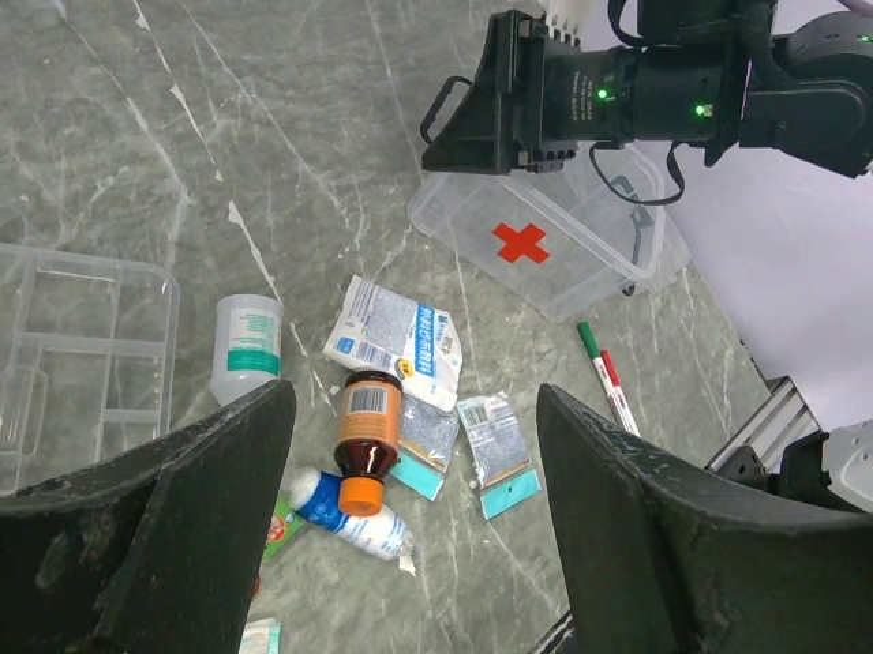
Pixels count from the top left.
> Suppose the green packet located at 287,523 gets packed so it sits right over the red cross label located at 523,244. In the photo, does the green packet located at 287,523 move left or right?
Right
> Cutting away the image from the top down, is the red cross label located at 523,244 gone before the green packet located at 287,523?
Yes
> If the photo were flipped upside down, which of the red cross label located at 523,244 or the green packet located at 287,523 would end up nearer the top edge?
The green packet
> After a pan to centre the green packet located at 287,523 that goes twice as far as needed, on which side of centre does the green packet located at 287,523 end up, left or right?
Right
